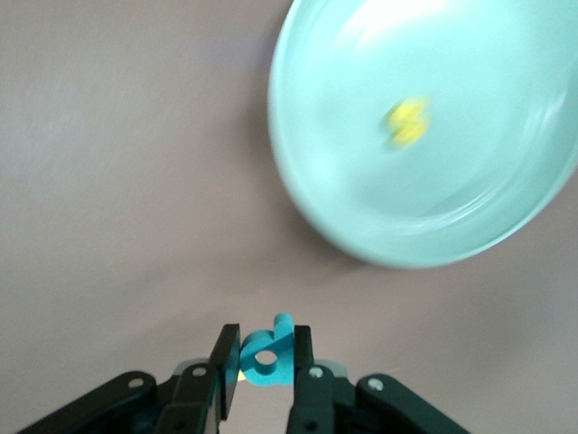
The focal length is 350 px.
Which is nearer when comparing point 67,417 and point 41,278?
point 67,417

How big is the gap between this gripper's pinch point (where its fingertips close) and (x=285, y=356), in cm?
2.3

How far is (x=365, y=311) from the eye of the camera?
0.851 ft

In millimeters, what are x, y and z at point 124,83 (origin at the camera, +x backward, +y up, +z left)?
(-195, 76, 94)

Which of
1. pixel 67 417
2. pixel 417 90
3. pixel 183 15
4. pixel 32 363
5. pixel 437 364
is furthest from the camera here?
pixel 437 364

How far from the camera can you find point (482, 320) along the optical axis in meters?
0.28

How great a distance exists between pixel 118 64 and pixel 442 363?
1.025 feet

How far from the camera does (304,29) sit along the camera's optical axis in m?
0.18

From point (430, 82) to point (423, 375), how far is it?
225mm

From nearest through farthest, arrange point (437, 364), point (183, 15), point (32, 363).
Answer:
point (183, 15)
point (32, 363)
point (437, 364)

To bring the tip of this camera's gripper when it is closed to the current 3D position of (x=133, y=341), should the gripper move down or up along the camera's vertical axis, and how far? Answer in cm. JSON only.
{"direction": "down", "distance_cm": 2.5}

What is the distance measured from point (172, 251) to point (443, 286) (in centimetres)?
19.7

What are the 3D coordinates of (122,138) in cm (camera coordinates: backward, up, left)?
(-20.3, 4.6, 9.8)

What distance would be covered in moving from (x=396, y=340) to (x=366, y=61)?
20.2 cm

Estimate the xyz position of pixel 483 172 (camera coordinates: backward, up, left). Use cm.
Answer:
(-23.3, 3.1, -12.9)

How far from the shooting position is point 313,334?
25.9cm

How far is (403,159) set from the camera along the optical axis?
22.3 cm

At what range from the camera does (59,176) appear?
204mm

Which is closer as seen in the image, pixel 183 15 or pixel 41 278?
pixel 183 15

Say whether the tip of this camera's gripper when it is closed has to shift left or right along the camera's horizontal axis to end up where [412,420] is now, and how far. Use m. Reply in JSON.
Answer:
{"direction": "right", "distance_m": 0.043}

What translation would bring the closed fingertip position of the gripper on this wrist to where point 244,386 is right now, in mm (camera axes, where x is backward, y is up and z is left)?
(-101, -68, 25)

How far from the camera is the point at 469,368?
290 mm

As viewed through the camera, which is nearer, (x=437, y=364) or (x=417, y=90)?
(x=417, y=90)

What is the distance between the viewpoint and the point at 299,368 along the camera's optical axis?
0.12 m

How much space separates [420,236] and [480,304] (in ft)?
0.30

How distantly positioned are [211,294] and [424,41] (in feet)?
0.68

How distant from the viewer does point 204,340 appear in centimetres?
24.8
